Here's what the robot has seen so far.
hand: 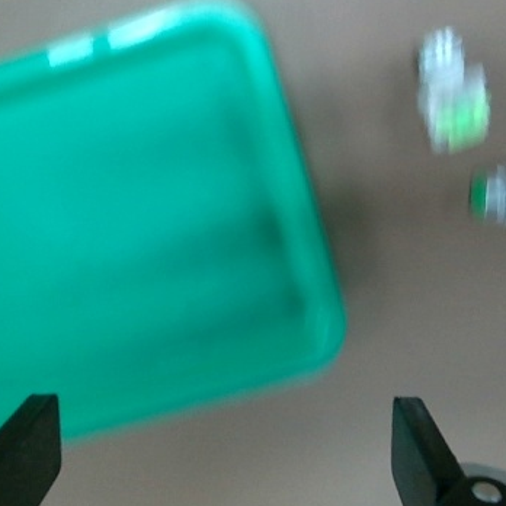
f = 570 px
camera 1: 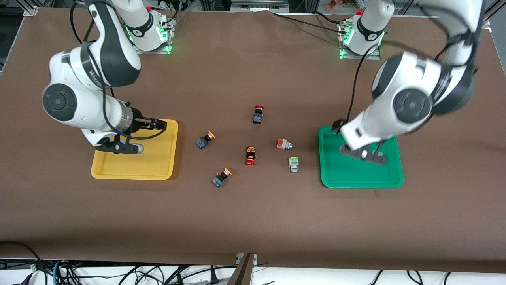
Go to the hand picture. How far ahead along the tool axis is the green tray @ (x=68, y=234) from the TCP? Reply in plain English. 23.4 cm along the approach axis.
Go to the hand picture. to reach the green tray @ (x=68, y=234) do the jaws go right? no
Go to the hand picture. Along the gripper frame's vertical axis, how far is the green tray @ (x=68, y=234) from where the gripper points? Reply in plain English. 1.4 cm up.
